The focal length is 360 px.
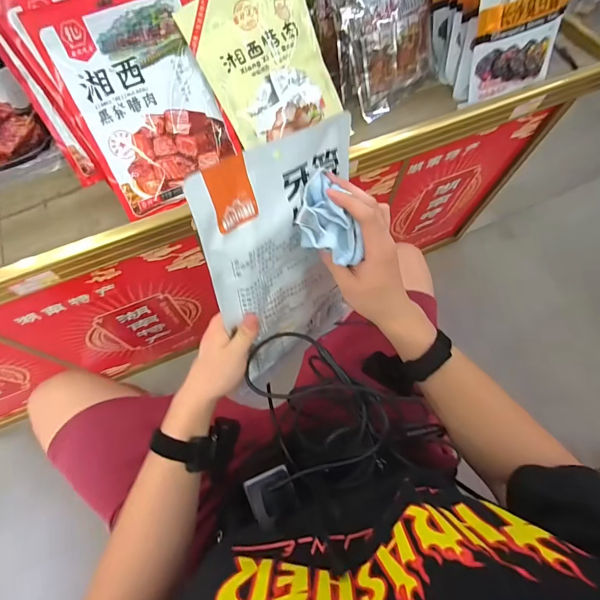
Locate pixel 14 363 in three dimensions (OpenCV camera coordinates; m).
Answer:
(-0.677, 0.146, 0.822)

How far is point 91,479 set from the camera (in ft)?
1.820

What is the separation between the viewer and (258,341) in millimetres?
431

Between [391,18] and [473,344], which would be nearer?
[391,18]

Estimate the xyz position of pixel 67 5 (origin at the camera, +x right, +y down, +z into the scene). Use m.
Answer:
(-0.317, -0.400, 0.431)

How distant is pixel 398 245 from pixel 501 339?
3.588 ft

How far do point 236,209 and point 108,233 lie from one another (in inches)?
13.93

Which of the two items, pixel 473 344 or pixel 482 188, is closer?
pixel 482 188

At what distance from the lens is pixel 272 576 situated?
29.5 cm

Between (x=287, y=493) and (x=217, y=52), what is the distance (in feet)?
1.984

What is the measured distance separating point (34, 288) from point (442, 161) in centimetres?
85.2

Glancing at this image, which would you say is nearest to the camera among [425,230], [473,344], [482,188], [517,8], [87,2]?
[87,2]

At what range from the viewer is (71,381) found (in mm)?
624

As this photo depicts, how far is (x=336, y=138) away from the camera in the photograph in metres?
0.383

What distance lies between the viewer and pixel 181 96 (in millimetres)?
519

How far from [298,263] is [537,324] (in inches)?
56.19

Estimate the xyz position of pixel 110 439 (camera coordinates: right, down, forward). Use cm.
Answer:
(-30.8, 22.2, 58.3)

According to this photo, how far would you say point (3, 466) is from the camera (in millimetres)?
1091

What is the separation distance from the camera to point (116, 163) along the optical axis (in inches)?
20.62

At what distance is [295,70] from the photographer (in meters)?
0.565

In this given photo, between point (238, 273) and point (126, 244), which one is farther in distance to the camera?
point (126, 244)

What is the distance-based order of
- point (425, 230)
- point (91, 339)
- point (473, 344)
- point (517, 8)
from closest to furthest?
1. point (517, 8)
2. point (91, 339)
3. point (425, 230)
4. point (473, 344)

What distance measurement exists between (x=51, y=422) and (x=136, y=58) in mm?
600
